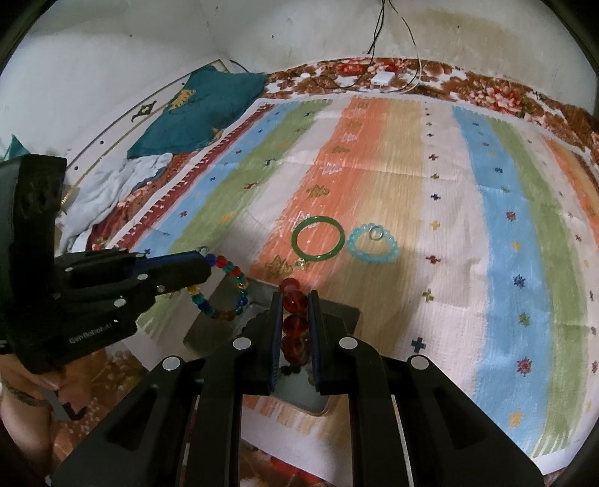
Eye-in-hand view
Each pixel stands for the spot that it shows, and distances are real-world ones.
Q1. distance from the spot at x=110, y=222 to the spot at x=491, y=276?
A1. About 830 mm

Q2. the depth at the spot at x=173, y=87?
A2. About 774 mm

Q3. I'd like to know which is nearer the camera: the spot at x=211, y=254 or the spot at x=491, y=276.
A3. The spot at x=211, y=254

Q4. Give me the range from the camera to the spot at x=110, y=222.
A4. About 492 mm

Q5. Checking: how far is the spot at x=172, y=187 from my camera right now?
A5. About 533 mm

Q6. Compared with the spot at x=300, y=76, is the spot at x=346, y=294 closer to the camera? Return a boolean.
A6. True

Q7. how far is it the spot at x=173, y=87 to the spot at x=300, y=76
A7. About 604 mm

